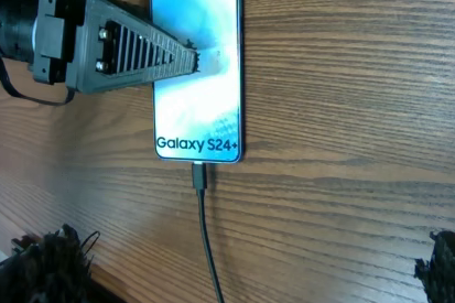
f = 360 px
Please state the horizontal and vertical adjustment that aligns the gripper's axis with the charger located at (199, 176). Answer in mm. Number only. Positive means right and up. (-54, -95)
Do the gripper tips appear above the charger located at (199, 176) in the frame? no
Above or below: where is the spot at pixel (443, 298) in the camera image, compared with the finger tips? below
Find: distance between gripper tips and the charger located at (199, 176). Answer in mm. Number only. 205
